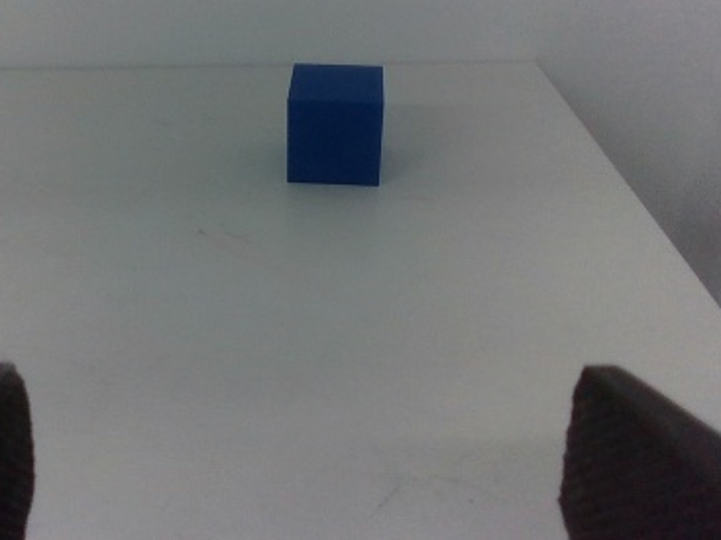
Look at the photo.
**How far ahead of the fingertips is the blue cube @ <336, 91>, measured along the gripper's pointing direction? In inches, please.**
About 14.2 inches

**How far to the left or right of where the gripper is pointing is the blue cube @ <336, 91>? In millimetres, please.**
Right 37 millimetres

